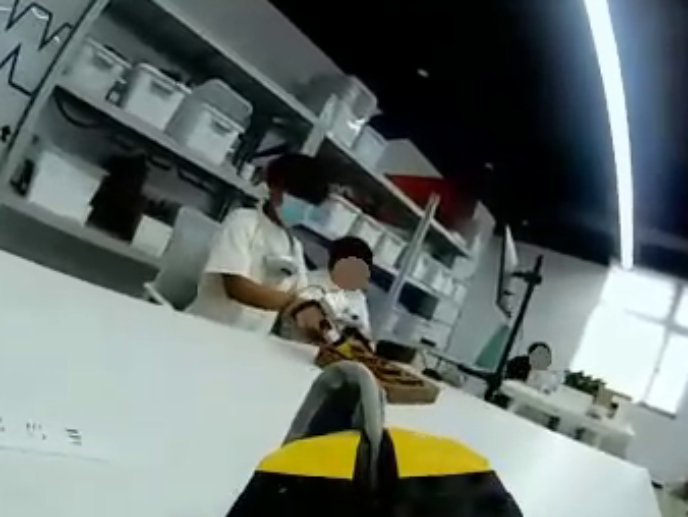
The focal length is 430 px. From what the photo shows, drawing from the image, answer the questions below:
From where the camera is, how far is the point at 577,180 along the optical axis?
148.57 inches

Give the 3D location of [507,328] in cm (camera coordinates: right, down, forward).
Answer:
(78.4, 34.4, 195.6)

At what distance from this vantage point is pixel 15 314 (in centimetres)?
47.8

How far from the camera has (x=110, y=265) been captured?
7.942 ft

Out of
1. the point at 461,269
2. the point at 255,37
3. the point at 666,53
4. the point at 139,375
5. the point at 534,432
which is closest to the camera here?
the point at 139,375

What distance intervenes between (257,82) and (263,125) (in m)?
0.644

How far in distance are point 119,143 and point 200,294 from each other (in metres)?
1.454

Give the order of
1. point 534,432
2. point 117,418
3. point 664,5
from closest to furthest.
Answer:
point 117,418
point 534,432
point 664,5

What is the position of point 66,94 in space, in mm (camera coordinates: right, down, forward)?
(-1552, -878, 1900)

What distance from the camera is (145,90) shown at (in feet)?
5.635

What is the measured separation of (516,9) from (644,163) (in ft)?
6.417

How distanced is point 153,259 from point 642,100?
3.258 m

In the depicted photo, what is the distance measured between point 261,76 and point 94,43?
93.1 centimetres

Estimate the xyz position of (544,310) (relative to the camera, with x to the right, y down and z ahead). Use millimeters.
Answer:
(2640, 708, 5257)

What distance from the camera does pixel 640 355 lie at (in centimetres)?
451.1

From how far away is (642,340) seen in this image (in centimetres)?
454.3

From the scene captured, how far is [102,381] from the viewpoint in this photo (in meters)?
0.468

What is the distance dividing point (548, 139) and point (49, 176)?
143.54 inches

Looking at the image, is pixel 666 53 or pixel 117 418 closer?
pixel 117 418

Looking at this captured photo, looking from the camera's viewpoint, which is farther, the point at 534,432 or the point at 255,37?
the point at 255,37

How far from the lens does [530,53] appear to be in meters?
2.459

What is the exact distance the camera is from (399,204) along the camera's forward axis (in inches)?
140.08

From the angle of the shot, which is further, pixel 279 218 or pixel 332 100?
pixel 332 100
